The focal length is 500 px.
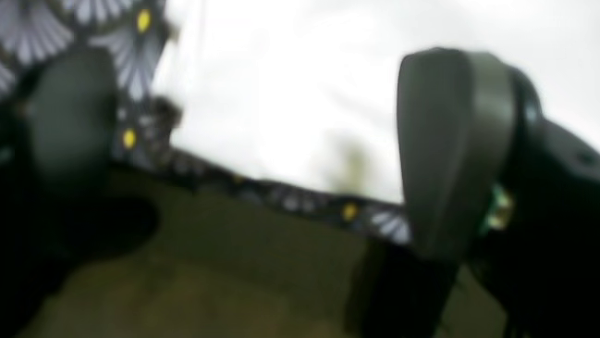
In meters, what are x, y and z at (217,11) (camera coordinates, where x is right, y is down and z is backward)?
(-0.026, -0.050, -0.154)

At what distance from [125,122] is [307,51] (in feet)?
0.21

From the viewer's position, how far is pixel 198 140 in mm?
167

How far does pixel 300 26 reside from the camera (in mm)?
158

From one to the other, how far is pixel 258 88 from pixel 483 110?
0.325 ft

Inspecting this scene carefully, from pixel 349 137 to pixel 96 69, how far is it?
9.6cm

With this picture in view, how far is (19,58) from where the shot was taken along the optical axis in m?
0.16

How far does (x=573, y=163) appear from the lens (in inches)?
2.84

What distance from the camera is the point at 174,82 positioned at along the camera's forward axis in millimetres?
161

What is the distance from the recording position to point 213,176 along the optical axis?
17.3cm

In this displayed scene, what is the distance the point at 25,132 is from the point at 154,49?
0.09 metres

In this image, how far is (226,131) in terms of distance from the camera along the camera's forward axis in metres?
0.17

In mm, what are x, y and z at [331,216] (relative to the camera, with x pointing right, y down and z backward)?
(10, 16, -179)

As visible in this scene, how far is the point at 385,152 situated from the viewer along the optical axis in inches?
6.77

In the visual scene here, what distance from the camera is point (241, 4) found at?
0.15 m

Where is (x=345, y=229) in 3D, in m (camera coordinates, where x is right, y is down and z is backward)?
(0.015, 0.021, -0.182)

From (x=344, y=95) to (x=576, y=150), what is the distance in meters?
0.10

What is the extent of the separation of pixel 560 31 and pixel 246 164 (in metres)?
0.11
